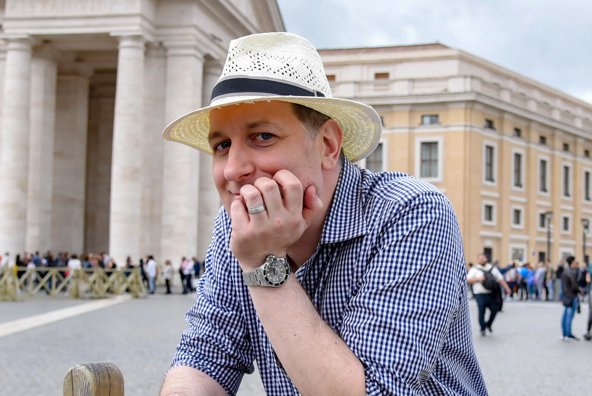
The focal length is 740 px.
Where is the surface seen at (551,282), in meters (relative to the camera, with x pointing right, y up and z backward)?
(12.78, -4.24, -36.36)

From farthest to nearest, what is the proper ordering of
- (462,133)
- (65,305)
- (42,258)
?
(462,133), (42,258), (65,305)

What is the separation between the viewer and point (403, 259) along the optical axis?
1472 mm

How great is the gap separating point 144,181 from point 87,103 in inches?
326

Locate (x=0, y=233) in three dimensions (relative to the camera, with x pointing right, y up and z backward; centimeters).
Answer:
(-1091, -135, -2778)

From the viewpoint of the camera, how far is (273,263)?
4.76ft

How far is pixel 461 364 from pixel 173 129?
1.02 meters

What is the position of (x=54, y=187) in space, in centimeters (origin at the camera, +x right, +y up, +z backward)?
(-1040, 41, -3238)

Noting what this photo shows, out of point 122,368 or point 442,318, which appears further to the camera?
point 122,368

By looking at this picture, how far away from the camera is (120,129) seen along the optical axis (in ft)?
91.2

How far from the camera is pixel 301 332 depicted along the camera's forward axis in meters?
1.40

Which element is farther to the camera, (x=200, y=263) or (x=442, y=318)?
(x=200, y=263)

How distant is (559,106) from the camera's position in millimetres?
58474

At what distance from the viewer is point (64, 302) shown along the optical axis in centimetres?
2178

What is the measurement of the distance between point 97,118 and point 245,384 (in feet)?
101

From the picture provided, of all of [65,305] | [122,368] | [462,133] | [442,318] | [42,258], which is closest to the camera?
[442,318]

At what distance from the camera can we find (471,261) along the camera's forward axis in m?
43.2

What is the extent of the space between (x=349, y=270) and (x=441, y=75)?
47907 millimetres

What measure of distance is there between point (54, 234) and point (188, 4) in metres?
11.3

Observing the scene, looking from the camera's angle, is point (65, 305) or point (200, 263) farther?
point (200, 263)

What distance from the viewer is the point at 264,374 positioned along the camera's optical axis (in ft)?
5.80

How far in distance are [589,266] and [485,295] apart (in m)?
2.49

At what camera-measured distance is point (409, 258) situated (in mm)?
1472
